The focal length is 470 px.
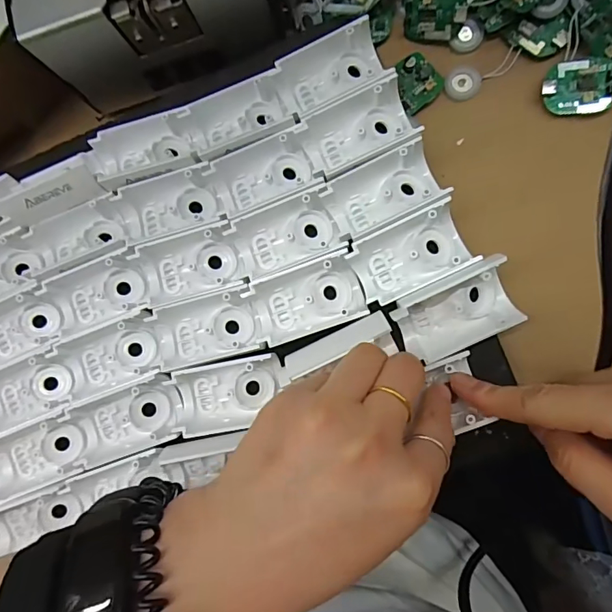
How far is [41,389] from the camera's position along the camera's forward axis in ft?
0.859

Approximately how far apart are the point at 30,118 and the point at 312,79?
0.605ft

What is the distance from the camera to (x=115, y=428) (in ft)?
0.852

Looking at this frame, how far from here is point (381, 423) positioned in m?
0.161

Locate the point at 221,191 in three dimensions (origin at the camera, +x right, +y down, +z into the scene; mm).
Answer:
(-47, -63, 261)

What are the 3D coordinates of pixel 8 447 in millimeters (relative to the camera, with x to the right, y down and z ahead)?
(-167, 80, 263)

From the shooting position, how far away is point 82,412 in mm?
257

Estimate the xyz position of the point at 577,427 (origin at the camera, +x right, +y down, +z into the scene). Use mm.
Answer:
(106, 47, 183)

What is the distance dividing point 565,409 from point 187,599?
0.156 meters

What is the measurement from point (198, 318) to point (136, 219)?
68 millimetres

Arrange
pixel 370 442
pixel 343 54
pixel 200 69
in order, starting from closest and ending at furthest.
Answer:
pixel 370 442
pixel 343 54
pixel 200 69

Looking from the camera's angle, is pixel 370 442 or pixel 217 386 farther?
pixel 217 386

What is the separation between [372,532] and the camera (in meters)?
0.154

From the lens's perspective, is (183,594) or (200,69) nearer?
(183,594)

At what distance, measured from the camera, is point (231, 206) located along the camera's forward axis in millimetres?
259

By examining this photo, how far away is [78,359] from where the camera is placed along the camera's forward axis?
0.262m

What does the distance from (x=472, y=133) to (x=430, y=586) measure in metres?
0.286

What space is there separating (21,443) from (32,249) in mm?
111

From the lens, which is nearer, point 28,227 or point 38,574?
point 38,574

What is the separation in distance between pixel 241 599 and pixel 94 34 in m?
0.260

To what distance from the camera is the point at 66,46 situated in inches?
9.33

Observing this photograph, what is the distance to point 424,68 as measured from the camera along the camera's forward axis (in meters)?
0.267

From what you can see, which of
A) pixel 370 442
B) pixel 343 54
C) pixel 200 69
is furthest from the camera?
pixel 200 69
